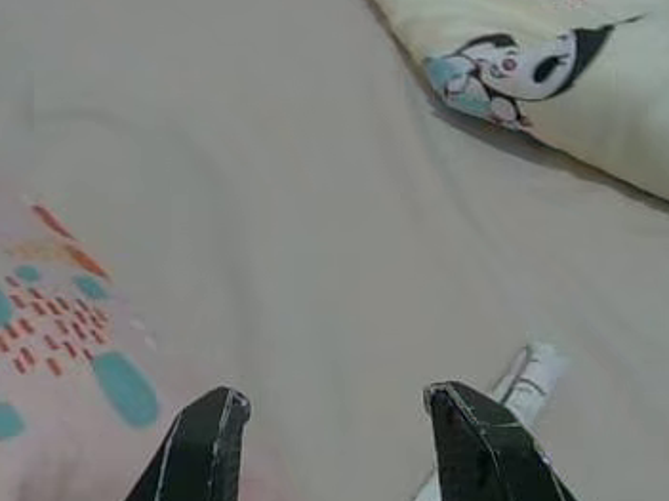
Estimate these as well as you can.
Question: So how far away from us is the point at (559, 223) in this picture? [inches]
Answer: Around 23.6 inches

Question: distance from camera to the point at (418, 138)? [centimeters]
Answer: Around 65.7 centimeters

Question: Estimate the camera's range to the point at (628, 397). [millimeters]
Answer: Around 492 millimeters

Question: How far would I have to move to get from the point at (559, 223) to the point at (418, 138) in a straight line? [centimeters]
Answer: Around 13.7 centimeters

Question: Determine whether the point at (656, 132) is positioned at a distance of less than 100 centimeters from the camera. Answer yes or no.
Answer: Yes

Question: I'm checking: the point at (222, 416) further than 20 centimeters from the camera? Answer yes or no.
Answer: No

